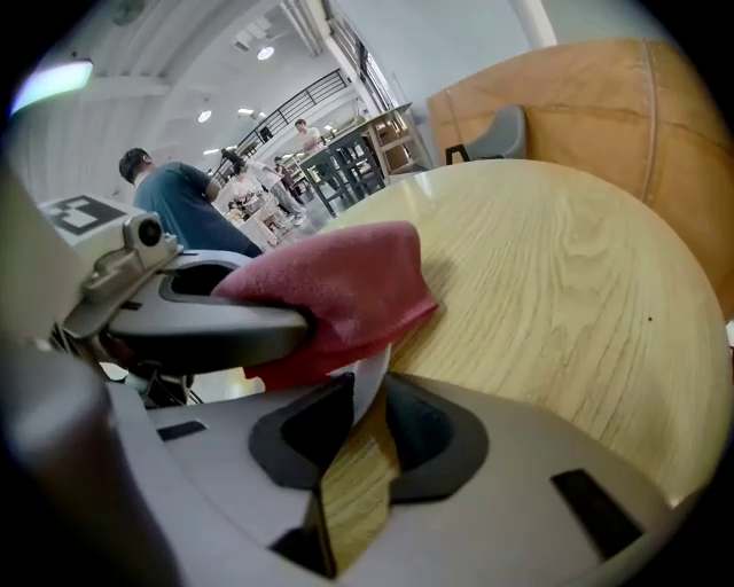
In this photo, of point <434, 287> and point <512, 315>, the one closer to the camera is point <512, 315>.
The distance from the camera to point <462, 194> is 21.0cm.
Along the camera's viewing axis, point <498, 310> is 10.3cm out.
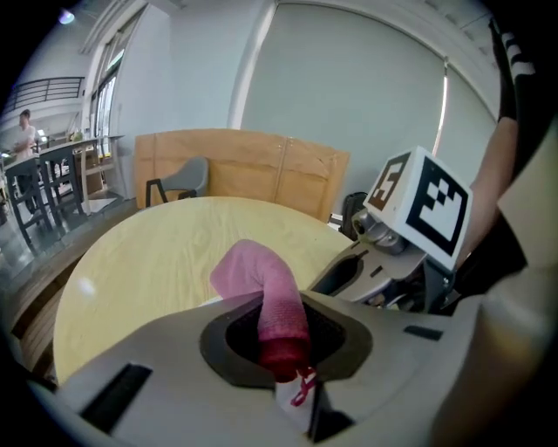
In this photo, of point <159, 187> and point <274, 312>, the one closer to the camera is point <274, 312>.
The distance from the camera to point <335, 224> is 123.6cm.
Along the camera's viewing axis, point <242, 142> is 77.9cm out.
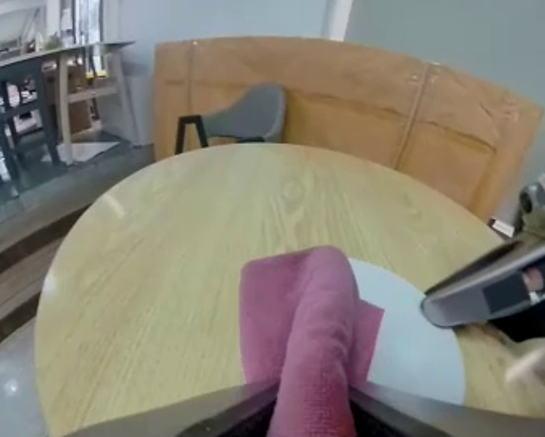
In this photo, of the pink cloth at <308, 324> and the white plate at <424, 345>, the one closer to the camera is the pink cloth.
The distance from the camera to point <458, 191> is 74.8cm.
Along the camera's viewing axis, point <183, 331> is 15.2cm out.
